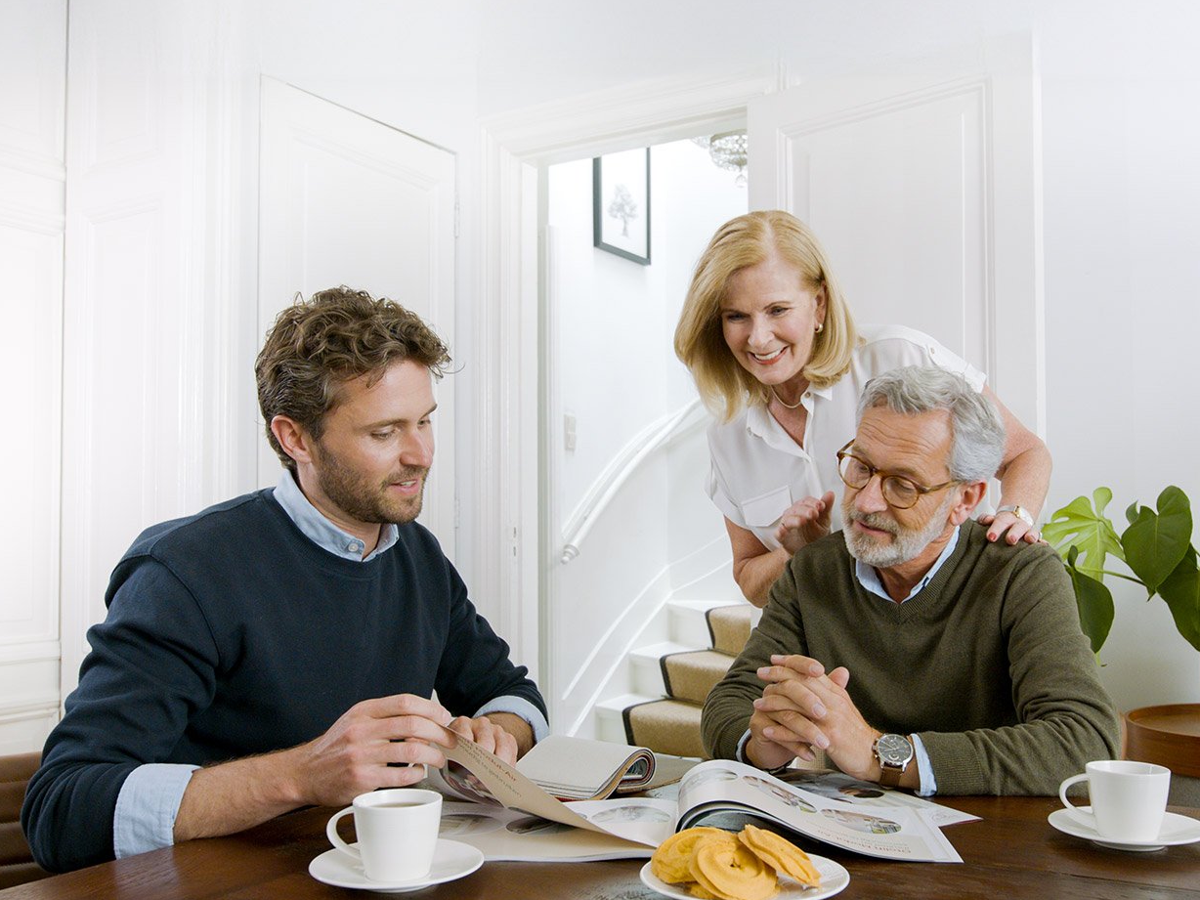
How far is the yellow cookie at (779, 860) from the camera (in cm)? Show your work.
Endpoints: (743, 828), (819, 885)
Actual size ≈ 7.3 cm
Size in the image = √((819 - 743)² + (885 - 828)²) = 95 px
Focal length ≈ 1230 px
Distance from the camera = focal length × actual size / size in the image = 1230 × 7.3 / 95 = 94.5 cm
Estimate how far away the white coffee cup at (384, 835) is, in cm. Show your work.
Endpoints: (326, 834), (438, 834)
Actual size ≈ 8.9 cm
Size in the image = 438 - 326 = 112 px
Distance from the camera = focal length × actual size / size in the image = 1230 × 8.9 / 112 = 97.7 cm
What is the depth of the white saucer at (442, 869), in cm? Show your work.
Endpoints: (310, 875), (485, 859)
Actual size ≈ 14.7 cm
Size in the image = √((485 - 310)² + (875 - 859)²) = 176 px
Distance from the camera = focal length × actual size / size in the image = 1230 × 14.7 / 176 = 102.7 cm
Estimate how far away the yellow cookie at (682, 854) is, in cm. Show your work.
Endpoints: (717, 828), (664, 882)
Actual size ≈ 5.9 cm
Size in the image = √((717 - 664)² + (882 - 828)²) = 76 px
Distance from the camera = focal length × actual size / size in the image = 1230 × 5.9 / 76 = 95.5 cm
